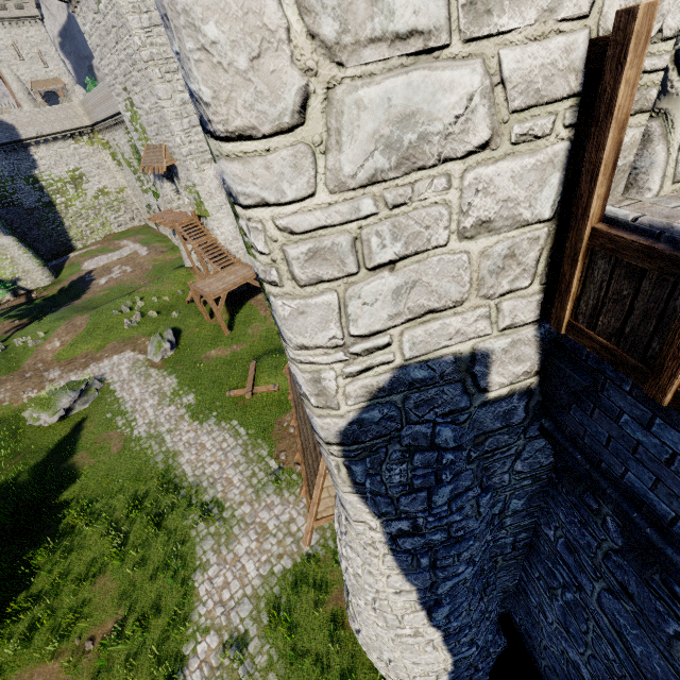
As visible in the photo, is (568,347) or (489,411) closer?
(568,347)

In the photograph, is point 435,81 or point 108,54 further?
point 108,54

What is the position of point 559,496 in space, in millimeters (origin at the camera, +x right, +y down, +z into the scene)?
(3411, 2436, 5285)

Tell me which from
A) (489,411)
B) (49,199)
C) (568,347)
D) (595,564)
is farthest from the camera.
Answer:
(49,199)

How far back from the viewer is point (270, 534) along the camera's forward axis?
12195mm

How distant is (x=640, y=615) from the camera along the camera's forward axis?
14.1 feet

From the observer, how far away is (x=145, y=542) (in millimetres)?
12867

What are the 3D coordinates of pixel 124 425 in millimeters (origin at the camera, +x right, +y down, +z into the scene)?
(-11598, 4611, 18328)

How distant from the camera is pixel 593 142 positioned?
2.30 m

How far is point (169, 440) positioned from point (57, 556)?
558cm

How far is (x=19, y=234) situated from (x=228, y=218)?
3644 cm

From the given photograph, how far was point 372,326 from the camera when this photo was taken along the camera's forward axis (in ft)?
9.88

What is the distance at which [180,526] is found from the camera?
1311cm

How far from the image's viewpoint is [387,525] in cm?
476

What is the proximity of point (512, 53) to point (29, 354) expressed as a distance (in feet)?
113

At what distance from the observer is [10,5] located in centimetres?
5806

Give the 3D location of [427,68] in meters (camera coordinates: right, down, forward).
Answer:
(0.53, -1.64, 2.05)

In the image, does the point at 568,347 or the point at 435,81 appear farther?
the point at 568,347

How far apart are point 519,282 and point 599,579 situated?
4.84 m

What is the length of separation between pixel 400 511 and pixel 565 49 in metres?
4.86

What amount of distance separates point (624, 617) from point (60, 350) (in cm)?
3314

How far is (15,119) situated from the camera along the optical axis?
130ft

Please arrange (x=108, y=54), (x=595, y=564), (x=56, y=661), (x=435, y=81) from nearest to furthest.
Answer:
(x=435, y=81) → (x=595, y=564) → (x=56, y=661) → (x=108, y=54)
